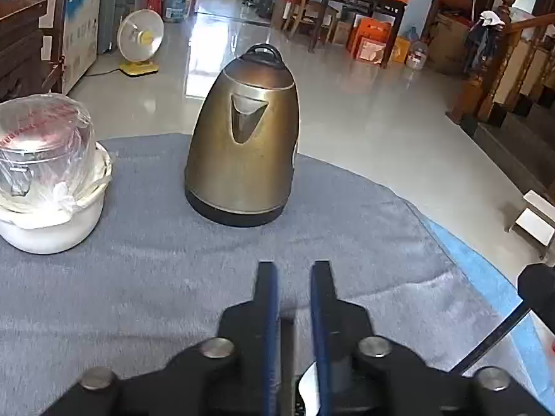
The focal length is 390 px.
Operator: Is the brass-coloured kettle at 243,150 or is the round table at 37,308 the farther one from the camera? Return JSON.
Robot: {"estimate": "brass-coloured kettle"}
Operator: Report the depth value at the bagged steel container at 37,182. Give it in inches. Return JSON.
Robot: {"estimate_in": 13.1}
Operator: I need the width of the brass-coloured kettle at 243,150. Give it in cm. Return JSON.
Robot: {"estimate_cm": 13.7}
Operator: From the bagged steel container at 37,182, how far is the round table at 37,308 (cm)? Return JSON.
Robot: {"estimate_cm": 13.4}
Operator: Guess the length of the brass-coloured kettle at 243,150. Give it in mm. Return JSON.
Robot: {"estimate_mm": 245}
